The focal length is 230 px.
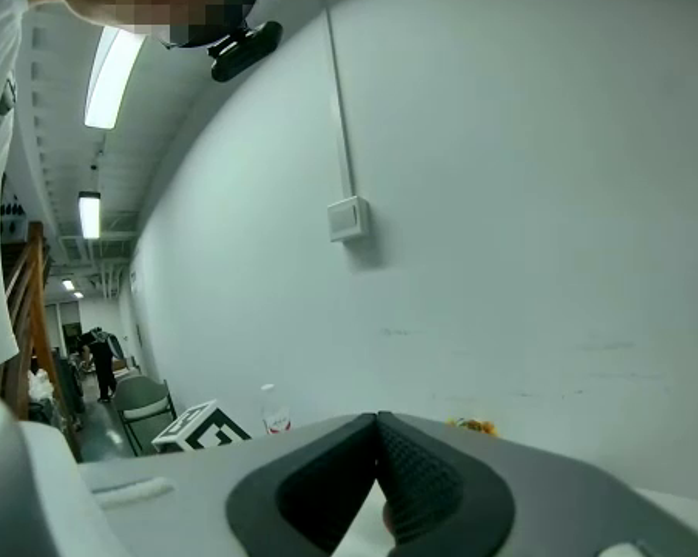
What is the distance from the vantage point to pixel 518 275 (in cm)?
35.1

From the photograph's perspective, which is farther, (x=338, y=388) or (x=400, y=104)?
(x=338, y=388)

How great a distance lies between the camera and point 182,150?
4.452 feet

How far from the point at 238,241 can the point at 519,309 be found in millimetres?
912

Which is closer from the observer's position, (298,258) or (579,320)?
(579,320)

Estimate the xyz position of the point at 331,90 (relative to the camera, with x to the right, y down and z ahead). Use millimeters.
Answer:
(-62, -536, 574)

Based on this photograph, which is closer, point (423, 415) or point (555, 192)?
point (555, 192)

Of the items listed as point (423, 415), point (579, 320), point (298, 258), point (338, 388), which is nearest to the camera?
point (579, 320)

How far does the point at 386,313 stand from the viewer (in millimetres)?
508

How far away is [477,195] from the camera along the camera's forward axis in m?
0.388

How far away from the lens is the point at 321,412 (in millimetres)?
646

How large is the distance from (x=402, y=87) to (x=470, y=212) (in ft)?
1.151

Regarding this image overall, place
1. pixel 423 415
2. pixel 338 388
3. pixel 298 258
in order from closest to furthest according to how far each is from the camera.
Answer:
pixel 423 415 → pixel 338 388 → pixel 298 258

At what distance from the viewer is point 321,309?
2.034 ft

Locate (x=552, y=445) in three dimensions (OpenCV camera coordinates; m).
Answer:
(0.396, 0.330, 0.293)

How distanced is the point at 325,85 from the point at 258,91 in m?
0.412

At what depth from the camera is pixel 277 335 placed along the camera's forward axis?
744 millimetres

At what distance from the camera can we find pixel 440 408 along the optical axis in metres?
0.436

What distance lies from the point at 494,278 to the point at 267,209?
0.688 m

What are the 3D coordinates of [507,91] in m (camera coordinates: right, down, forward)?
(0.298, -0.379, 0.332)

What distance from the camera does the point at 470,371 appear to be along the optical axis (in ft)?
1.321

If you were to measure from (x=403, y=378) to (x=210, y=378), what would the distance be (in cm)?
116.4

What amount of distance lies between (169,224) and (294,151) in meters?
1.402
